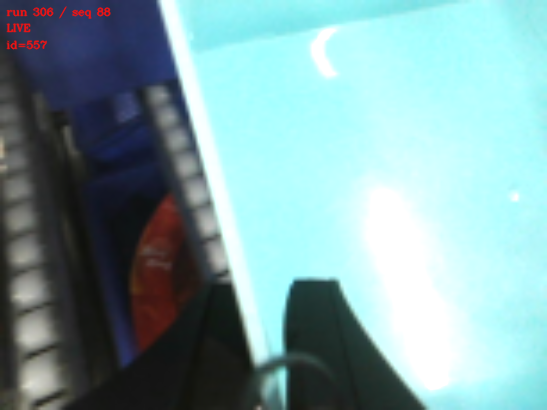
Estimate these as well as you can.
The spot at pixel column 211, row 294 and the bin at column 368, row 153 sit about 13.9 centimeters from each other.
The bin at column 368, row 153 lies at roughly 21.8 centimeters from the camera.
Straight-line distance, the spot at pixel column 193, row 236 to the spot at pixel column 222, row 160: 22.0 centimeters.
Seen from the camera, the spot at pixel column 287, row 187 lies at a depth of 21.1 centimeters.
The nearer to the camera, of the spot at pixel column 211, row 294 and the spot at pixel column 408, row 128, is the spot at pixel column 211, row 294.
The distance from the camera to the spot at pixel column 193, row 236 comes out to 42.0 centimeters.
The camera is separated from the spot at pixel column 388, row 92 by 22.8 centimeters.
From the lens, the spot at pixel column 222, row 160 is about 21.5 centimeters away.
